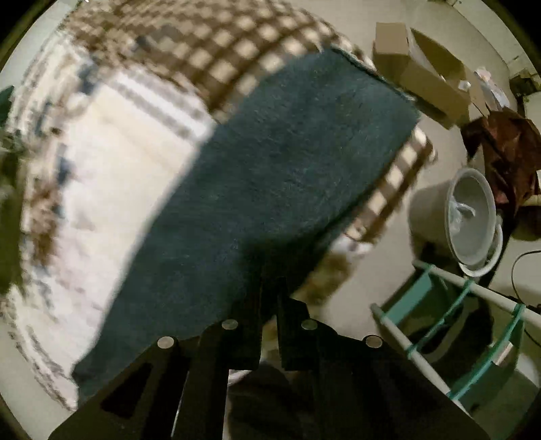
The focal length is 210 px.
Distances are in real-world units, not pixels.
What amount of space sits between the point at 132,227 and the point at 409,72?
849mm

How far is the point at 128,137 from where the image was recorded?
19.3 centimetres

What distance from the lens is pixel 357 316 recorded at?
56.8 centimetres

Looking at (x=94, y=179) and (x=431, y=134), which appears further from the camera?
(x=431, y=134)

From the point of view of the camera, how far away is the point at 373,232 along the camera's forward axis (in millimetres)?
190

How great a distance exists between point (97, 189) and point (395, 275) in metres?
0.73

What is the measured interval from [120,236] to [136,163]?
90 millimetres

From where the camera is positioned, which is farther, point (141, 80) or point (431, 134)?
point (431, 134)

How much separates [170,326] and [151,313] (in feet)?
0.09

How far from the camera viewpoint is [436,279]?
49.3 centimetres

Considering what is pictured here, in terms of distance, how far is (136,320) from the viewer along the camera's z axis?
0.21 m

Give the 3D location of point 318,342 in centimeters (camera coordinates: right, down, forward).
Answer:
(1.7, 4.1, 6.5)

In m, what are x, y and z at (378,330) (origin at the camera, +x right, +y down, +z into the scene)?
(0.363, 0.344, 0.570)

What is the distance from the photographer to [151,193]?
20.2 cm

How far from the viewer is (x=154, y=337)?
209mm

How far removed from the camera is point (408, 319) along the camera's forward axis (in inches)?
20.17

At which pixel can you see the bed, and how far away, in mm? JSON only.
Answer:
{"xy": [112, 162], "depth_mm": 198}

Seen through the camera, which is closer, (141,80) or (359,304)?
(141,80)
